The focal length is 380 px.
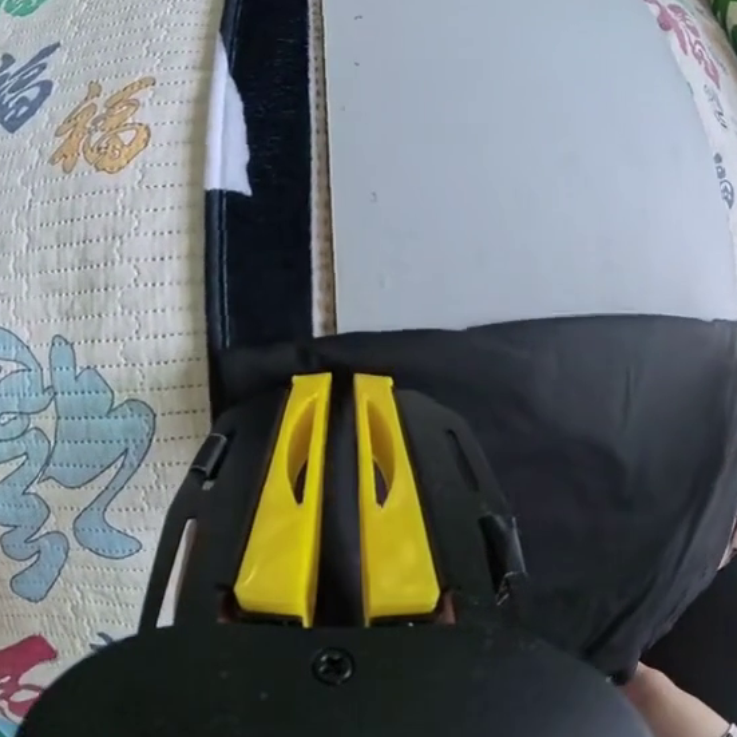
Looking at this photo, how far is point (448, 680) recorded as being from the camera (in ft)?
0.142

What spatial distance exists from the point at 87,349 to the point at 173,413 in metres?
0.056

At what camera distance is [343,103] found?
16.8 cm

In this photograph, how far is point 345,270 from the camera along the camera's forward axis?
6.85 inches

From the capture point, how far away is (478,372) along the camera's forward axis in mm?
194

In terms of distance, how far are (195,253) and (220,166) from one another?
0.046m

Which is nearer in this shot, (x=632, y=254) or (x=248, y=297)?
(x=248, y=297)

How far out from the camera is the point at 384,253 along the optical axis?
17.7 cm

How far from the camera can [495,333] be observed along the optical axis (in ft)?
0.639

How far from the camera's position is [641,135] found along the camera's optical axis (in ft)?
0.751

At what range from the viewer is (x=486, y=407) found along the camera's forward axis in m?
0.197

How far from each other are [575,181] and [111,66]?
29.7cm

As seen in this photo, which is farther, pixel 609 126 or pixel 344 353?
pixel 609 126

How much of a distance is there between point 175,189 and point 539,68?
10.06 inches

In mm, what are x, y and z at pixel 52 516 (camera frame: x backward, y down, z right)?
(-152, 84, -175)

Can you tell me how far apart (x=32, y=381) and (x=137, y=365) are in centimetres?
6.5

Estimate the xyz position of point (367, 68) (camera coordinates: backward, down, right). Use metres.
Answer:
(-0.170, -0.167, 0.002)

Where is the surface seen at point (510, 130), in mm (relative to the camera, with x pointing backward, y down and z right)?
(-195, -145, 89)

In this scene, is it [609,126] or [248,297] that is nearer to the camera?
[248,297]

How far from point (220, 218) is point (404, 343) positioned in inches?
4.24

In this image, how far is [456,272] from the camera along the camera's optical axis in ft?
0.612
